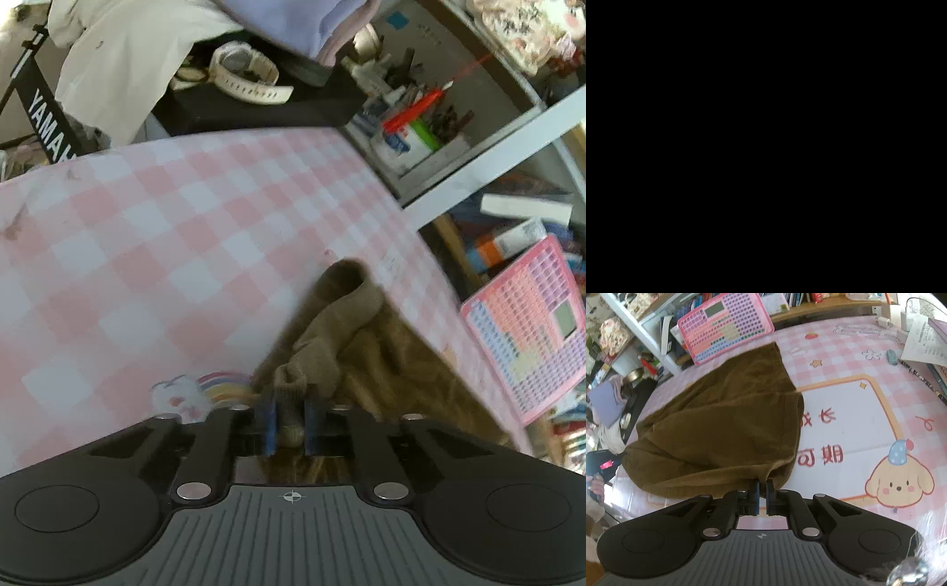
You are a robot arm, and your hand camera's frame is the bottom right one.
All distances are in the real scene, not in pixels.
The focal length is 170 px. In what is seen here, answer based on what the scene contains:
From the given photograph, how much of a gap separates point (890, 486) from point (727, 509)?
0.187m

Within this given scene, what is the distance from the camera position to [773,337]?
1.435ft

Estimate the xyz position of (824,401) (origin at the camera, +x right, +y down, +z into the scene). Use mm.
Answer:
(101, -67, 250)

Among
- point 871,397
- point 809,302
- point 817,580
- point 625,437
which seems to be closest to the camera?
point 817,580

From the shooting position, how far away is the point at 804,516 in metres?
0.066

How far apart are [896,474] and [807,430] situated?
14.2 cm

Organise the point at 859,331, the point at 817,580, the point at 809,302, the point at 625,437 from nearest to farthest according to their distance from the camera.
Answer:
the point at 817,580 < the point at 859,331 < the point at 809,302 < the point at 625,437

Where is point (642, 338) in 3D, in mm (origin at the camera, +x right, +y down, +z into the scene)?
(-480, -425, 453)

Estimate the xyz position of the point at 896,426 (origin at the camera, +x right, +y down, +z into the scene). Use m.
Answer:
(0.190, -0.024, 0.179)

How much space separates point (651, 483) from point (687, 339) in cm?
51.1

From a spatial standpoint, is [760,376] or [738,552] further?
[760,376]

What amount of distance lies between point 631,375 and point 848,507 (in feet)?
3.347

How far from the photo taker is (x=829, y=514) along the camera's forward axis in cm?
6.6

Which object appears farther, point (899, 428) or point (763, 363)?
point (763, 363)

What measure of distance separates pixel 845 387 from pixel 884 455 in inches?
5.21

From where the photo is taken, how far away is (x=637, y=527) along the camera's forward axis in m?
0.048

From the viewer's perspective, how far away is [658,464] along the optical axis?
1.025 ft

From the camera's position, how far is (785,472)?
214 mm

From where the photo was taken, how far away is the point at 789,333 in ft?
1.363

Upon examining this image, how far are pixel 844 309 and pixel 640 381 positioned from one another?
3.320 ft

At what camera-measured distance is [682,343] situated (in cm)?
53.2

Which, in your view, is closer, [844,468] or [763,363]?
[844,468]

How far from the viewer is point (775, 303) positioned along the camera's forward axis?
41.3 centimetres
